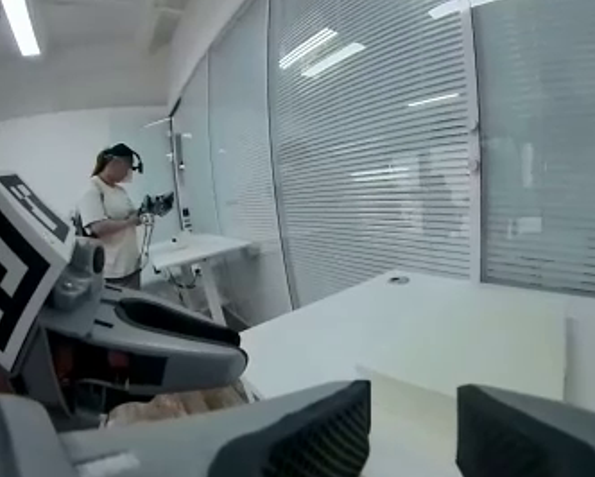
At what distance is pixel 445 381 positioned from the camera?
0.247m

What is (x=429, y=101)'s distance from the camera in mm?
680

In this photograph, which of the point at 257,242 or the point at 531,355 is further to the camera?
the point at 257,242

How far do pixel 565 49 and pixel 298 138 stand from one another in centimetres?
107.8

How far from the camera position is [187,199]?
336.3 centimetres

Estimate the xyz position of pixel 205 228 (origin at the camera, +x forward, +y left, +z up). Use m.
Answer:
(2.843, 0.921, 0.098)

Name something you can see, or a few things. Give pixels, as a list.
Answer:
- person (117, 210)

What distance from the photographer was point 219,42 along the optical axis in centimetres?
205.1

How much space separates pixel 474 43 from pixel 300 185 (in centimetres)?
91.4

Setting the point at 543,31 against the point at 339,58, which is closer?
the point at 543,31

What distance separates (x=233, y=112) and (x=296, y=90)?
77.8cm

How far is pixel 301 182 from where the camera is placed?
127.9cm

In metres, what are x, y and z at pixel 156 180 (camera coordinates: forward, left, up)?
(3.849, 1.966, 0.783)

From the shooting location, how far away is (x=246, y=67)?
64.80 inches

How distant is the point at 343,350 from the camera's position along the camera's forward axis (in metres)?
0.461

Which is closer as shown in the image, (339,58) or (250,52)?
(339,58)

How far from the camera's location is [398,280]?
75.0 cm

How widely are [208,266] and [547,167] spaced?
5.972ft
